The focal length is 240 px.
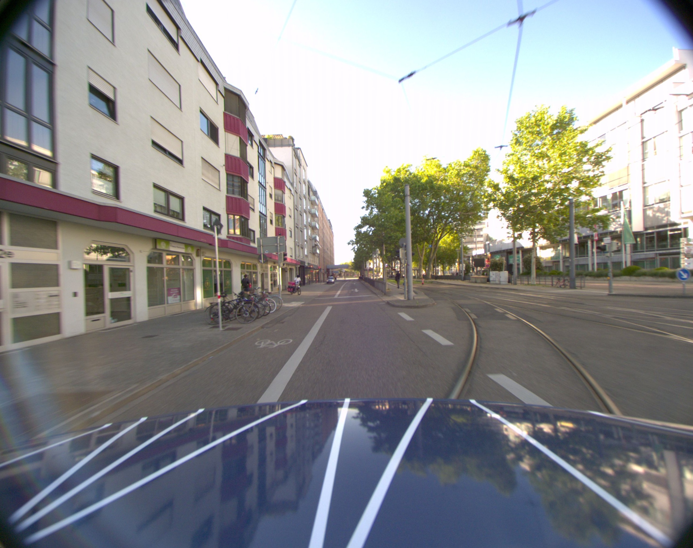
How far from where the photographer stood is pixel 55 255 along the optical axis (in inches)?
266

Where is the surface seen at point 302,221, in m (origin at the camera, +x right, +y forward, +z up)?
(-7.87, 42.53, 9.58)

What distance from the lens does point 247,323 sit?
29.0ft

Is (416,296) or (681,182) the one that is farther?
(681,182)

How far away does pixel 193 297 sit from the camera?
12.8 m

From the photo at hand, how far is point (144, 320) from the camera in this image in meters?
9.56

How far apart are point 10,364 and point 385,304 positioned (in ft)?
45.1

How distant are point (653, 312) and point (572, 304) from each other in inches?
126

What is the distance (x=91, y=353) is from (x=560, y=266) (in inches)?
2527

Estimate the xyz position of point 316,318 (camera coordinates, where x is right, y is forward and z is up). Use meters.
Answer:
(-1.29, 10.21, -1.75)

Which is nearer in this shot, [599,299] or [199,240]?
[199,240]

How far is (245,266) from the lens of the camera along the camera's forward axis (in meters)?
19.1

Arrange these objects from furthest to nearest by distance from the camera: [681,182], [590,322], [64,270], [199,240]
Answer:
[681,182], [199,240], [590,322], [64,270]

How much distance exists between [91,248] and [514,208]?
980 inches

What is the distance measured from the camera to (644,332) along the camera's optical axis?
698 cm

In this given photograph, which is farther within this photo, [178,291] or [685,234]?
[685,234]

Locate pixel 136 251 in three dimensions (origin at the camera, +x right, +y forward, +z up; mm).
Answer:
(-8101, 9339, 969)

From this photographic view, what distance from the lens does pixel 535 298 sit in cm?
1654

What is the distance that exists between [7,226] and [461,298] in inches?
802

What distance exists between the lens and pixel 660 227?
32.4 metres

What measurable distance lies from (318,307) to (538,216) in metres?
17.3

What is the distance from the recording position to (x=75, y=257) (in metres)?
7.24

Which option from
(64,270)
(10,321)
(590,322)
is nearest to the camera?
(10,321)
